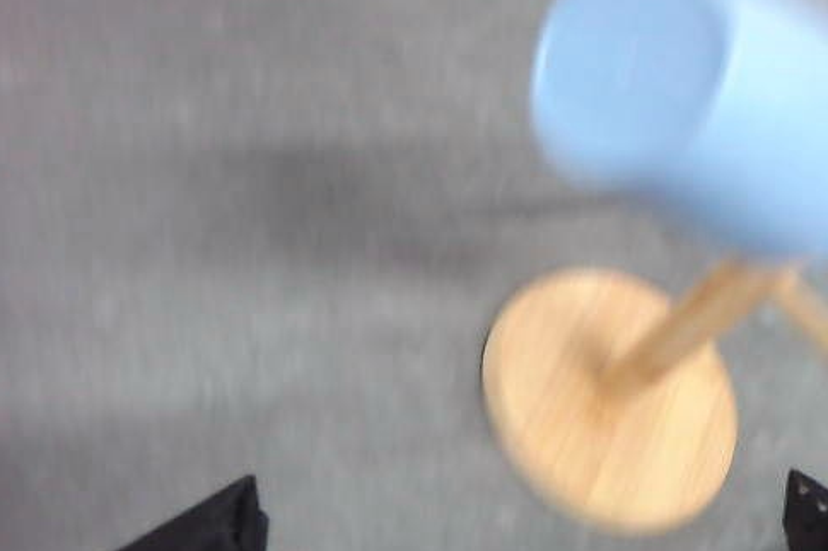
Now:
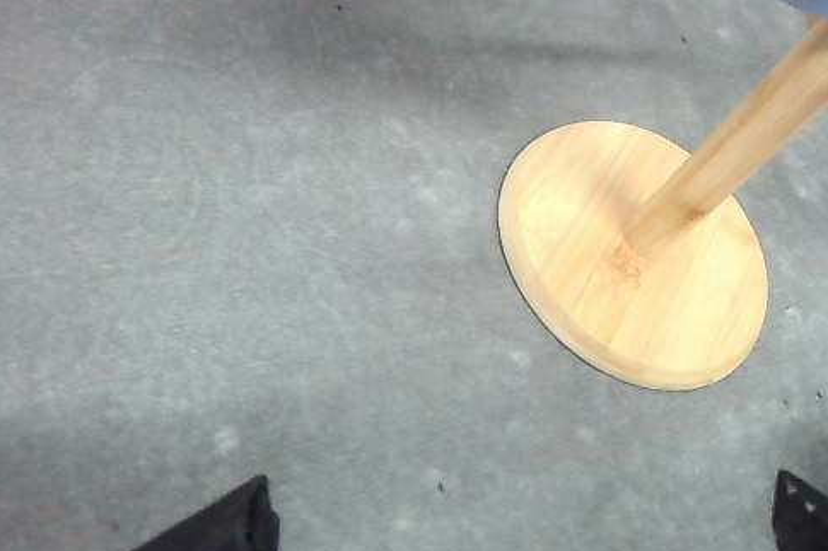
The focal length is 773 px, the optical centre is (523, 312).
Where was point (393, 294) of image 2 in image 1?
[389, 468]
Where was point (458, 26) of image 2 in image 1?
[440, 196]
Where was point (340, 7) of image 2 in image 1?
[332, 195]
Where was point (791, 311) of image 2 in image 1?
[760, 436]
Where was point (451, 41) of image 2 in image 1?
[434, 212]
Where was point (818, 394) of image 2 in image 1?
hidden
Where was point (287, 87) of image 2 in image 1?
[288, 279]
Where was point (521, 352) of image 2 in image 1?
[507, 510]
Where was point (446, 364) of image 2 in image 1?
[439, 531]
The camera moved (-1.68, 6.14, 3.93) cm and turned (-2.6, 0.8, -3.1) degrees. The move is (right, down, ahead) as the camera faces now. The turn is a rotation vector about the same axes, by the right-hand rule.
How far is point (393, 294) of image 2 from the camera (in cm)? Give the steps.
In image 1: (389, 468)
Lens distortion: small
Corrected for the turn = (389, 468) rotated by (2.6, -0.8, 3.1) degrees = (372, 424)
Shift in y = 424 − 294 = 130 px
Pixels from centre = 424 − 312 = 112 px
Depth = (focal length × move down − pixels from centre × move ahead) ÷ shift = (773 × 6.14 − 112 × 3.93) ÷ 130 = (4746.22 − 440.16) ÷ 130 = 4306.06 ÷ 130 = 33.1 cm
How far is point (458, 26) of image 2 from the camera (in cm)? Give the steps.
In image 1: (440, 196)
Lens distortion: small
Corrected for the turn = (440, 196) rotated by (2.6, -0.8, 3.1) degrees = (436, 155)
Shift in y = 155 − 26 = 129 px
Pixels from centre = 155 − 312 = -157 px
Depth = (focal length × move down − pixels from centre × move ahead) ÷ shift = (773 × 6.14 − (-157) × 3.93) ÷ 129 = (4746.22 − (-617.01)) ÷ 129 = 5363.23 ÷ 129 = 41.6 cm
